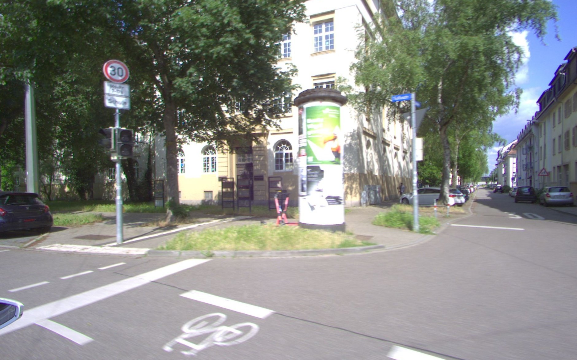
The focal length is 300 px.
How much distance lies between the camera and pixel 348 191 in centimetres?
2079

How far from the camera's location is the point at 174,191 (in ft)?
39.2

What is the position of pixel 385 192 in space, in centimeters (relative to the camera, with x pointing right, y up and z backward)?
(882, -110, -2737)

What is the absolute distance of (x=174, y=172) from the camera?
11.9m

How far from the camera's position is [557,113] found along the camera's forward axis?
113 ft

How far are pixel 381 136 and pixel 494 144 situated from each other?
21.3m

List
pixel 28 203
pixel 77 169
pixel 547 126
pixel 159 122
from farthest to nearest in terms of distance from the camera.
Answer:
1. pixel 547 126
2. pixel 77 169
3. pixel 159 122
4. pixel 28 203

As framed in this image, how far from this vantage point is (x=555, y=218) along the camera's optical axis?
14.9 metres

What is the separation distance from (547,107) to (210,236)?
43.9 metres

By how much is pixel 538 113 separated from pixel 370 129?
123ft

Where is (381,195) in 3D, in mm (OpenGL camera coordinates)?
(8020, -1277, -26012)

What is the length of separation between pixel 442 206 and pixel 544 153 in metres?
35.1

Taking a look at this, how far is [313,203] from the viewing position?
8751 mm

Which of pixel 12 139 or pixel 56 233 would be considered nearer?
pixel 56 233

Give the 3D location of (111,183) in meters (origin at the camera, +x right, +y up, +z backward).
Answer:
(-22.47, -0.37, -38.54)

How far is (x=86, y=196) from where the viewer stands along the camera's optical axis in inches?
1439

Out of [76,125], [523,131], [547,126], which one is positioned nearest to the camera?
[76,125]

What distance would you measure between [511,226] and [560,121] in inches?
1220

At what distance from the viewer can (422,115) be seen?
9.88m

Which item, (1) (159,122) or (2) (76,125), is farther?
(2) (76,125)

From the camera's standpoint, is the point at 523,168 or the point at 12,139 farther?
the point at 523,168

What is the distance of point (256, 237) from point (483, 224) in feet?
34.2

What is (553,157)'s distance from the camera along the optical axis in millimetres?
35861
